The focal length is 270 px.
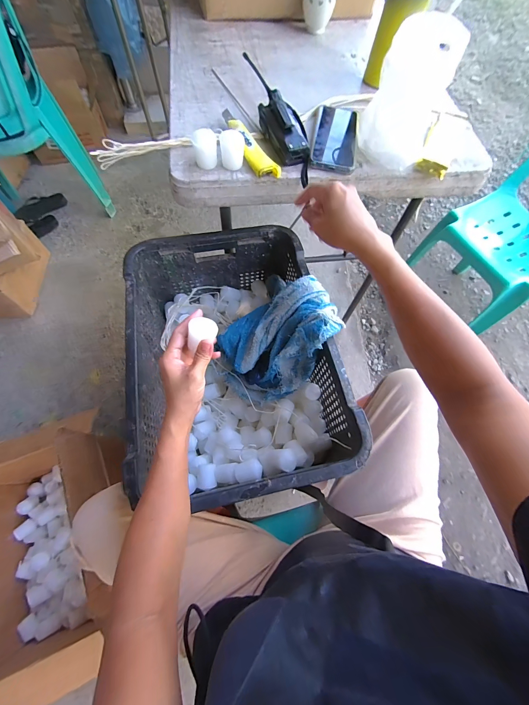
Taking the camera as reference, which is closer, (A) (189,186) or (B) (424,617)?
(B) (424,617)

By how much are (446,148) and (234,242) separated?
43.6 cm

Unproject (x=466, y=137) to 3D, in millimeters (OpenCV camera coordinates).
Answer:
(390, -413, 528)

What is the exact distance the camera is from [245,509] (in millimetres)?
916

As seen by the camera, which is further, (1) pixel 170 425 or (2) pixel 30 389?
(2) pixel 30 389

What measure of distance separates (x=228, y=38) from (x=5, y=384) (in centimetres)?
130.8

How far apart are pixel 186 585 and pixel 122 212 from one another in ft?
5.235

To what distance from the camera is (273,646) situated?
22.2 centimetres

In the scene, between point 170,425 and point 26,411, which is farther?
point 26,411

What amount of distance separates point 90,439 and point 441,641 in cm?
73.4

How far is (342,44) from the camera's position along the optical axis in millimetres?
691

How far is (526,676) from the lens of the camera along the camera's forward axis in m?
0.146

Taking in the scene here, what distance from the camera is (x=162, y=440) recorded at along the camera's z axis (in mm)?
355

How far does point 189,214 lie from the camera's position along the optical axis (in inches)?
55.36

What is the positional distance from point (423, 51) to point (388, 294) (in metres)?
0.387

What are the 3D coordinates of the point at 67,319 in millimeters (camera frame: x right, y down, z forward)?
(-834, -137, 1161)

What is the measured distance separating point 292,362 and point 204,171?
373 mm

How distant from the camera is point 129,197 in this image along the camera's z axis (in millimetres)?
1478

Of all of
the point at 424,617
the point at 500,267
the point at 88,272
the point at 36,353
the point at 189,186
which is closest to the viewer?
the point at 424,617

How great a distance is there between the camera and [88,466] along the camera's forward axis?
0.618 metres

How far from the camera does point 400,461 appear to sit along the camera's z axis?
481 mm

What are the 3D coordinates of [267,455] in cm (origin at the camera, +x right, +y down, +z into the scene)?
(0.6, 19.8, 52.2)

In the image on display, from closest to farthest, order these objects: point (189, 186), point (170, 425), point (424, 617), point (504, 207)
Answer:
point (424, 617) → point (170, 425) → point (189, 186) → point (504, 207)
